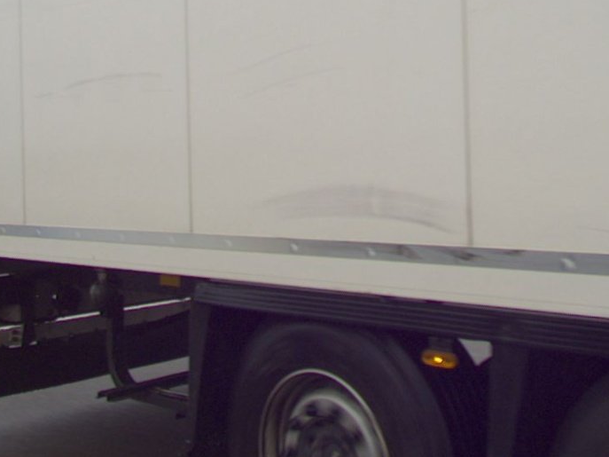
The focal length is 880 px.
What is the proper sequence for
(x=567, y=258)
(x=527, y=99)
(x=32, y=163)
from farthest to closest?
1. (x=32, y=163)
2. (x=527, y=99)
3. (x=567, y=258)

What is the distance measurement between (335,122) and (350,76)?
5.6 inches

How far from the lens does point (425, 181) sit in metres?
2.44

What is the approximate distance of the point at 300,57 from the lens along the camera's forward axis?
2.69 meters

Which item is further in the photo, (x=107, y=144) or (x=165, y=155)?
(x=107, y=144)

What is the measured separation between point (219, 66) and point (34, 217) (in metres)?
1.37

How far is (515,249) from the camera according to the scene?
7.38 feet

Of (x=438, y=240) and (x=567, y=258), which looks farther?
(x=438, y=240)

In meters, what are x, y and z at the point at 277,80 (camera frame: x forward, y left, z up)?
(2.82, 0.09, 0.46)

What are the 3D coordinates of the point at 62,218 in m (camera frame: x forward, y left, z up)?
(3.76, 1.00, 0.04)

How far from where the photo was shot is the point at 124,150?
3459 millimetres

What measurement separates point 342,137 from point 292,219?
318 mm

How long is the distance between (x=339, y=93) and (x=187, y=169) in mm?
749

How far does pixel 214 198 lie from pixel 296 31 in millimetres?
694

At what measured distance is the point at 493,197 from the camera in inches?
89.4

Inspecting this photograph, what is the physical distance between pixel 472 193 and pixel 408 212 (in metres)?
0.23

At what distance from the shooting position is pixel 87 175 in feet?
12.0

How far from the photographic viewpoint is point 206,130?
3086 millimetres

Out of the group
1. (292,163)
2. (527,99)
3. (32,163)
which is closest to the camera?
(527,99)

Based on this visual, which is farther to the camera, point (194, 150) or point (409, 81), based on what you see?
point (194, 150)

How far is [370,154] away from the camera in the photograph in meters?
2.59

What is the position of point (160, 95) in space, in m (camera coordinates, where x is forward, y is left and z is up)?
(3.28, 0.53, 0.48)

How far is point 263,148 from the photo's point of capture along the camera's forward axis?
9.35ft
